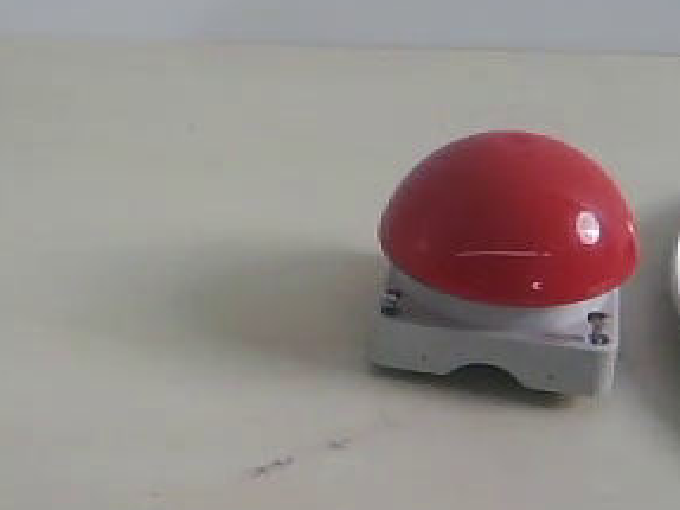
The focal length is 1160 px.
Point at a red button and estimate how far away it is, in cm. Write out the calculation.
Pixel: (508, 217)
Edge pixels: (388, 210), (634, 226)
Apparent size = √((634 − 388)² + (226 − 210)²) = 247 px
Actual size ≈ 7.6 cm
Depth = focal length × actual size ÷ apparent size = 1160 × 7.6 ÷ 247 = 35.7 cm
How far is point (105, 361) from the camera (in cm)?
42.4
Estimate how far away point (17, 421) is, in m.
0.397
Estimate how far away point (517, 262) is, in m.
0.348
